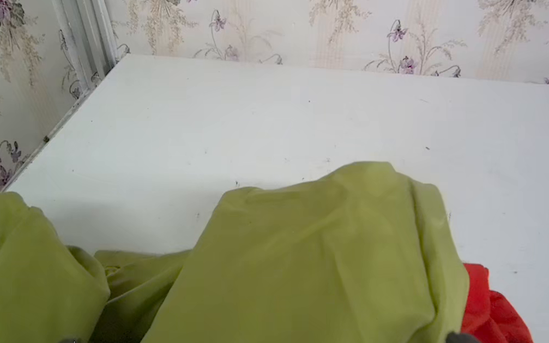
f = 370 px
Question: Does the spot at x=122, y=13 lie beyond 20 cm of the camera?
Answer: yes

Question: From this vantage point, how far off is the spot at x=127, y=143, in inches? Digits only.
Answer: 14.2

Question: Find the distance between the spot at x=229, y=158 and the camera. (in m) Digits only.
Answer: 0.346

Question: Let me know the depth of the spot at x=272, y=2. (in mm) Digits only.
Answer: 464

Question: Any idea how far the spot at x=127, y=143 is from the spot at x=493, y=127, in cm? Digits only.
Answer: 37.6

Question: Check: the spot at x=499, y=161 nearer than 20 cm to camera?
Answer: no

